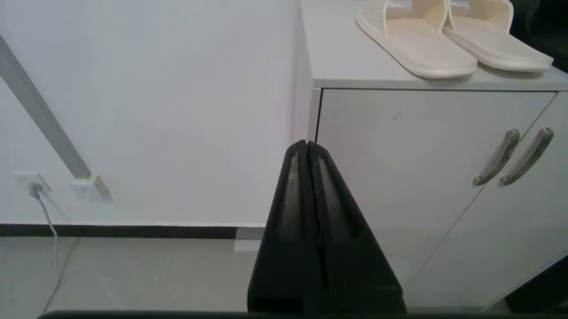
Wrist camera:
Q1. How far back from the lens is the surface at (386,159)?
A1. 30.9 cm.

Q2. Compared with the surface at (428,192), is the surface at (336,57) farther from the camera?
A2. No.

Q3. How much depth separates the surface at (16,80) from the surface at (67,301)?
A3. 23.7 cm.

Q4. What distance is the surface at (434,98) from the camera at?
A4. 25.7 cm.

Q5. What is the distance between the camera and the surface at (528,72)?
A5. 25.9 cm.

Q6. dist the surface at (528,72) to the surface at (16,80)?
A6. 72.9 cm.

